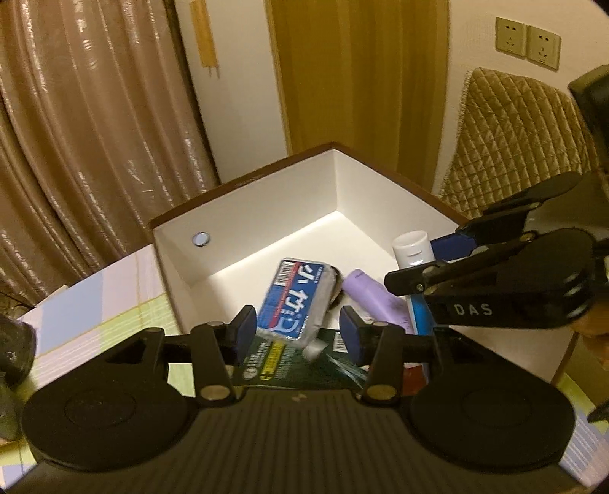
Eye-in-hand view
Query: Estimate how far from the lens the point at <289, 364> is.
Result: 9.2 in.
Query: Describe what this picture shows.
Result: A black gripper reaches toward an open white box of small items on a checked tablecloth, while another black gripper holds a blue and white item at the right.
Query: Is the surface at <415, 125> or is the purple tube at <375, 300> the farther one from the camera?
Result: The surface at <415, 125>.
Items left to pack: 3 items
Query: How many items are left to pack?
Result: There are 3 items left to pack.
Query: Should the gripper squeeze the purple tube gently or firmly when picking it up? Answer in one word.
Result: Gently
